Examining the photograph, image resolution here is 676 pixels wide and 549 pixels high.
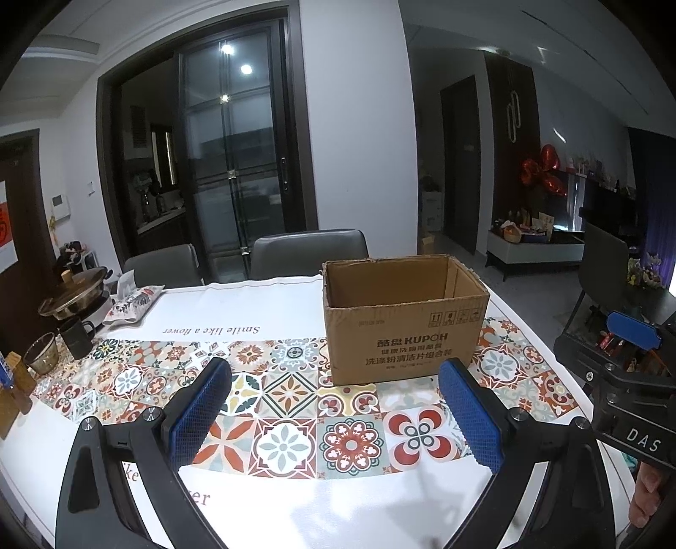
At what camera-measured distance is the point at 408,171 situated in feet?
4.344

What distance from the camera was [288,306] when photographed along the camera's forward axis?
620mm

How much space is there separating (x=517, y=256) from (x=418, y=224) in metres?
1.255

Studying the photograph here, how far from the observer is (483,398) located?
0.247ft

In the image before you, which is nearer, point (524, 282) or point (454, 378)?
point (454, 378)

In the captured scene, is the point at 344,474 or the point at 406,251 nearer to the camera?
the point at 344,474

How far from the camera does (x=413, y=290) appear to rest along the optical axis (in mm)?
464

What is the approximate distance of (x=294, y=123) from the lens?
119.9 cm

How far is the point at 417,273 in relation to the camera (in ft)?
1.469

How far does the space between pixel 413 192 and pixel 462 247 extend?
1902mm

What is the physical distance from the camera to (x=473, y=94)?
189.7 cm

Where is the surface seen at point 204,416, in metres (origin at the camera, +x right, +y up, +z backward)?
(-0.048, -0.048, -0.079)

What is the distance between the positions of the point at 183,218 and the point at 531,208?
371.3cm

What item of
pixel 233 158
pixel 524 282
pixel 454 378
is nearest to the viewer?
pixel 454 378

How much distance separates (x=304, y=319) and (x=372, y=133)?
1.149 metres

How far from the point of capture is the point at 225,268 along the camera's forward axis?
1.688m

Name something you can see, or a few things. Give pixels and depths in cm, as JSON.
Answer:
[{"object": "tiled-pattern tablecloth", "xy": [275, 406], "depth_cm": 35.8}]

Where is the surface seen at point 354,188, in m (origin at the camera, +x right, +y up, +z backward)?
(0.107, 0.546, -1.362)
